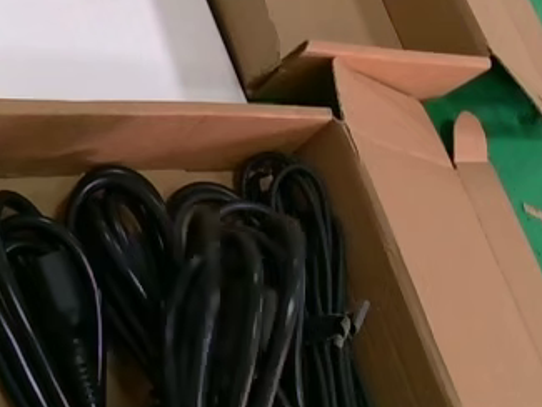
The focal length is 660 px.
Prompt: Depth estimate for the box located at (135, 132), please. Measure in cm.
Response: 27.3 cm

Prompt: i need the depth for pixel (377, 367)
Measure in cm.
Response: 31.4 cm

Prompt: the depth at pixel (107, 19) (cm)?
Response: 34.3 cm

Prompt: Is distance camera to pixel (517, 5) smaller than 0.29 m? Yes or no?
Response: No

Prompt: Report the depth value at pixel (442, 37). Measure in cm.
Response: 49.3 cm

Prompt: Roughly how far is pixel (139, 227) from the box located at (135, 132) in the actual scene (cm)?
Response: 4.2 cm

